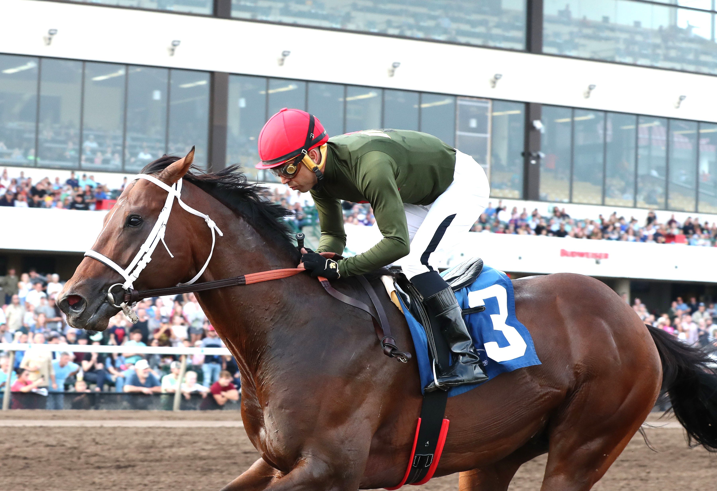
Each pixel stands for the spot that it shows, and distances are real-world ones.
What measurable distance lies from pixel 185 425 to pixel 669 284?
3081cm

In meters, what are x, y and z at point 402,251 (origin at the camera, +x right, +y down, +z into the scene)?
(0.18, 0.02, 6.19)

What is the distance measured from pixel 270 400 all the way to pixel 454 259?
2593cm

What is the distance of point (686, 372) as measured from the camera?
793 cm

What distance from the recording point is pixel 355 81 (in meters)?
41.6

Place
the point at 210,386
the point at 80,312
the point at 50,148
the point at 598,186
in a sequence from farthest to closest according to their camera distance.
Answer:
the point at 598,186 > the point at 50,148 > the point at 210,386 > the point at 80,312

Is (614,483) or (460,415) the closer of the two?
(460,415)

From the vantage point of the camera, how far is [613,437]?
7.11 meters

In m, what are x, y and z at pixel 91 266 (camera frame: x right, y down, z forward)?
(-1.00, 0.08, 5.80)

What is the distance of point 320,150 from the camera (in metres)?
6.43

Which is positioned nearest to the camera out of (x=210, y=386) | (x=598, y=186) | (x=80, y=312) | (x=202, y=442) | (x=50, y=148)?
(x=80, y=312)

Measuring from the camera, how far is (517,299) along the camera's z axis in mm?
7180

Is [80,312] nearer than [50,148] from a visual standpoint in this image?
Yes

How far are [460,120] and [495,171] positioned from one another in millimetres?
2103

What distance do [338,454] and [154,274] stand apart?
0.99 m

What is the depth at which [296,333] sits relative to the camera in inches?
247

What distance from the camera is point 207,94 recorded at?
128 ft

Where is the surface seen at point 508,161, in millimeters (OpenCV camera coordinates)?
(4436, -2500, 45937)

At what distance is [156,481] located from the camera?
36.9 ft

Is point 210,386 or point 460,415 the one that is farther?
point 210,386

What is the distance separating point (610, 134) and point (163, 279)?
4310cm

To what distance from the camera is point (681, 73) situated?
1943 inches

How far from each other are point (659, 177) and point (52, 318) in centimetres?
3268
